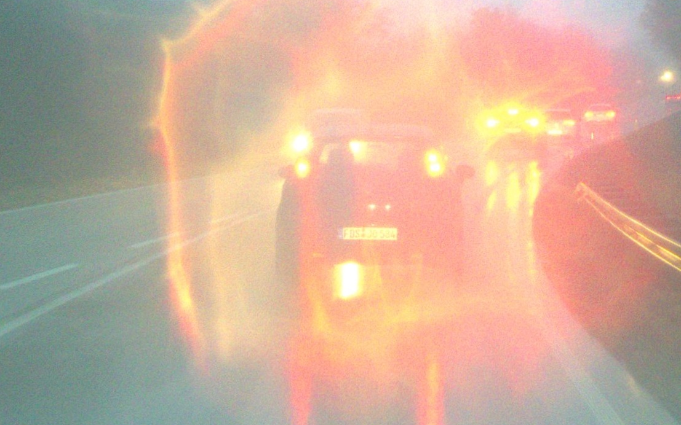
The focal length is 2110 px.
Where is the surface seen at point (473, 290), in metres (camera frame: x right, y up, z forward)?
(1.09, -0.63, 17.17)

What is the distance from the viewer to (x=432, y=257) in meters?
17.4

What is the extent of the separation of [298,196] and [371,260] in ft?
2.64

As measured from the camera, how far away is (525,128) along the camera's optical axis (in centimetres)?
6493

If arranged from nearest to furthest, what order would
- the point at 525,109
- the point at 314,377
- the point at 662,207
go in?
the point at 662,207 < the point at 314,377 < the point at 525,109

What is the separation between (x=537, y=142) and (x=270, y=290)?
48147 mm

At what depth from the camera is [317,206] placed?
17348mm

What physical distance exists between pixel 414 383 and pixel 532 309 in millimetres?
1805

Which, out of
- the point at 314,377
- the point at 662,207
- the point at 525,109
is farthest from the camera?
the point at 525,109

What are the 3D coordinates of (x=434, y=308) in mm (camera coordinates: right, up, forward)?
(769, -783, 17317)

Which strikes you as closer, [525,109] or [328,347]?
[328,347]

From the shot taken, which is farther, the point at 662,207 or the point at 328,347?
the point at 328,347

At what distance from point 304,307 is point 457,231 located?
141 centimetres

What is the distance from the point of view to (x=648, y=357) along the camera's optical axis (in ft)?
43.9

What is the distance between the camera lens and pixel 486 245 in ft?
56.3

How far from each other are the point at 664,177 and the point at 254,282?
16.3 ft

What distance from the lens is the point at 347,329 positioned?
17.4 meters

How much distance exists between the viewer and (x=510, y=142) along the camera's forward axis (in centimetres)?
6509

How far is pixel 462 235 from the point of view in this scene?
17297mm

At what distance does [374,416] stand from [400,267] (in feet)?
4.04

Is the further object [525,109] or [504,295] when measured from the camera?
[525,109]

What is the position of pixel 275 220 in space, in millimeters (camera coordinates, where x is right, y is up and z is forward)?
(-534, -69, 17321)

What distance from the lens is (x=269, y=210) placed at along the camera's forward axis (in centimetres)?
1718
